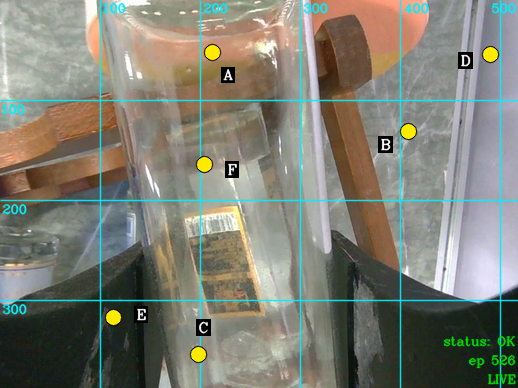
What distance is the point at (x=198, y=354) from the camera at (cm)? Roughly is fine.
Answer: It's about 11cm away.
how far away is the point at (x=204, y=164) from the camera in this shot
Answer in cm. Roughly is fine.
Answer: I'd say 11cm.
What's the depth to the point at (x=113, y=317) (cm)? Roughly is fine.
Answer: The camera is 8cm from the point at (x=113, y=317).
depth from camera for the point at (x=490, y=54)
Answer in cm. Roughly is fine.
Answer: I'd estimate 45cm.
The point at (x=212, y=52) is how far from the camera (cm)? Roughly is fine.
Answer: Roughly 11cm.
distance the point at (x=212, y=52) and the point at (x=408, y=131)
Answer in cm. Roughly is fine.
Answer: Looks like 38cm.
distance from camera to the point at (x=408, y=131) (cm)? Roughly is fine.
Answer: About 43cm.
